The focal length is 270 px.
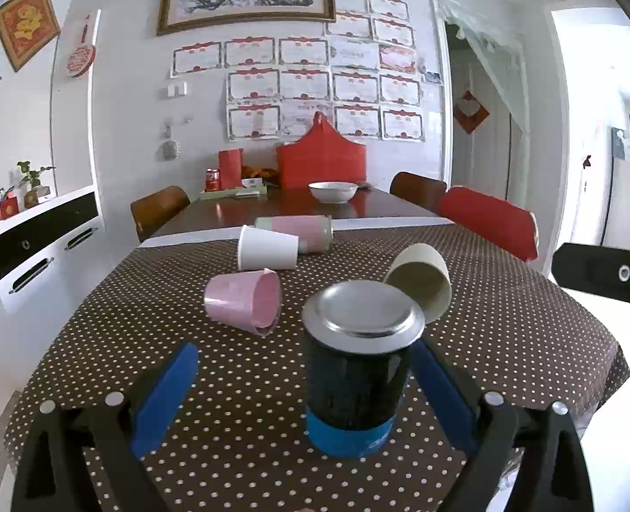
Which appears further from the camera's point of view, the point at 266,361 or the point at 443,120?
the point at 443,120

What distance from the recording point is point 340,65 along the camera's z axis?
3.958ft

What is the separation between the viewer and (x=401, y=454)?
0.149 metres

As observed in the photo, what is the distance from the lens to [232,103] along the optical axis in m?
1.194

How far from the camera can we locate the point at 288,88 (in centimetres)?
121.6

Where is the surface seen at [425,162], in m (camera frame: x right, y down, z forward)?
(0.686, -0.578, 1.502)

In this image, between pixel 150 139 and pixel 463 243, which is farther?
pixel 150 139

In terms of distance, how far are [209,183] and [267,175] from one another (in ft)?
0.915

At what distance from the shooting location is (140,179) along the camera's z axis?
4.037 ft

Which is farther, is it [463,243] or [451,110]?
[451,110]

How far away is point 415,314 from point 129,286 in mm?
436

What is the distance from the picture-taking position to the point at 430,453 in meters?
0.145

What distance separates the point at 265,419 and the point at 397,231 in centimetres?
51.6

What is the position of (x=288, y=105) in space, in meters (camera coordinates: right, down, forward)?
(-0.130, -0.786, 1.252)

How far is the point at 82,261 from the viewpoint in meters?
1.026

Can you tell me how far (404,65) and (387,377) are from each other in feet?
5.626

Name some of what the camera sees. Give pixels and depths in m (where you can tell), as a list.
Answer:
- dotted tablecloth (234, 434): 0.167 m
- white bowl (332, 191): 0.865 m
- wooden table (300, 211)
- red-covered chair (490, 224): 0.683 m
- white sideboard (35, 253)

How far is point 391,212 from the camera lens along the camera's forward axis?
0.787 meters
